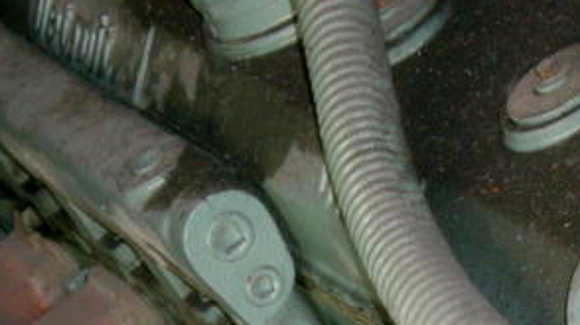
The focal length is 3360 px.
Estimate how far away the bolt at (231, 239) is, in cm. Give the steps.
Edge pixels: (232, 211), (232, 261)
True size ≈ 2.9 cm
Apparent size = 261 - 211 = 50 px
Depth = focal length * true size / apparent size = 3360 * 2.9 / 50 = 194.9 cm
